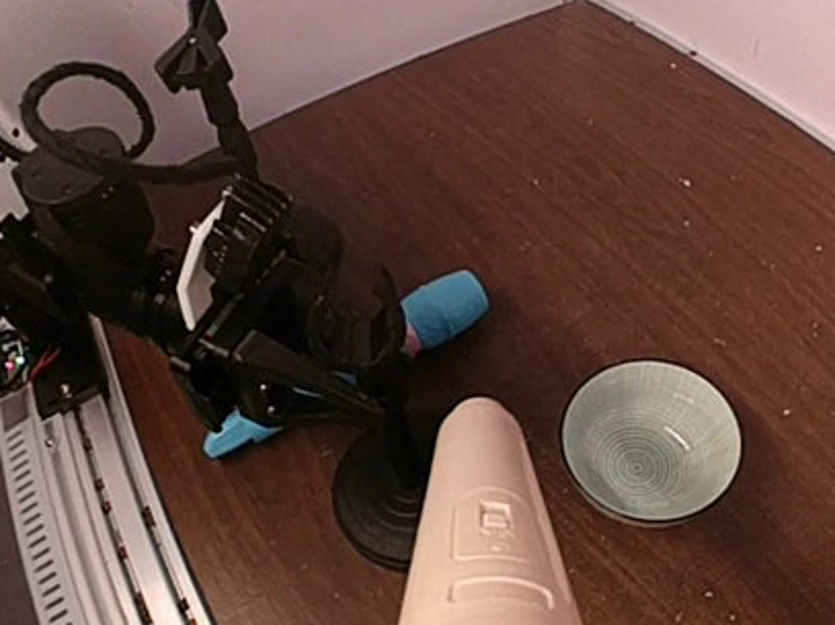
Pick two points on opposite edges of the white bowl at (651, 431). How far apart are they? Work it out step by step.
Real span ≈ 11.0 cm
Edges: (563, 442), (739, 442)
Span in pixels = 739 - 563 = 176 px
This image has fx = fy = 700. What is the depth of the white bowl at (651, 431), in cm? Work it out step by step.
Depth = focal length × real span / span in pixels = 700 × 11.0 / 176 = 43.8 cm
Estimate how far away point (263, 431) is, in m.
0.471
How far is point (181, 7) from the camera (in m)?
0.636
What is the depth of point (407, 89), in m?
0.750
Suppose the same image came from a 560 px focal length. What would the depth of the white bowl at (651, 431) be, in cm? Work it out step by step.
Depth = focal length × real span / span in pixels = 560 × 11.0 / 176 = 35.0 cm
